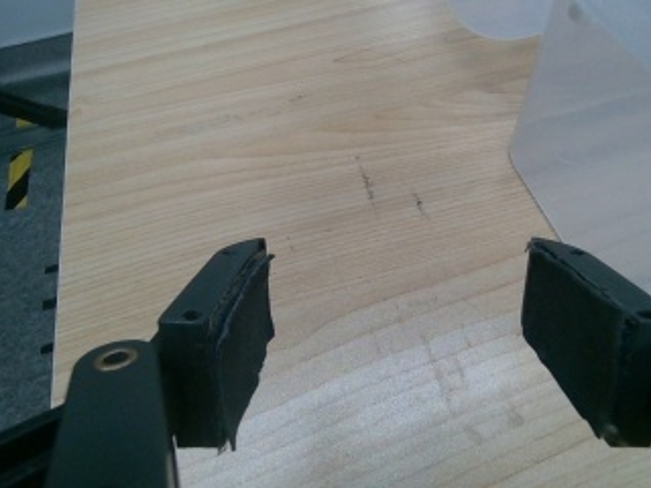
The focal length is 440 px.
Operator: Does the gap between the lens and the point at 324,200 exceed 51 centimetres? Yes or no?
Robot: no
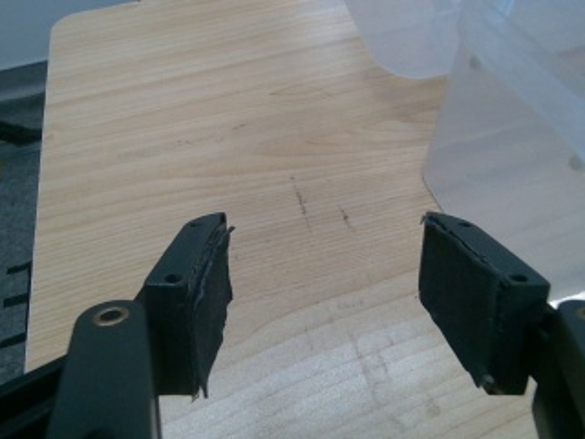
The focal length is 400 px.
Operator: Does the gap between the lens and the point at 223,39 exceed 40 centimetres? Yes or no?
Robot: no
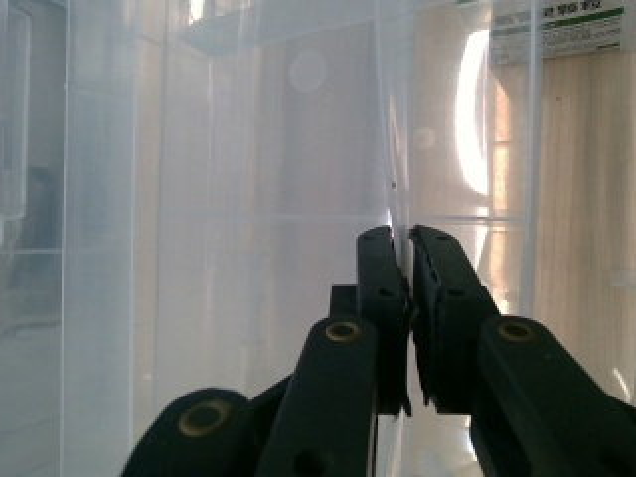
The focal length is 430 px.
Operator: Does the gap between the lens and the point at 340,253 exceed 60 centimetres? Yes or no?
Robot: no
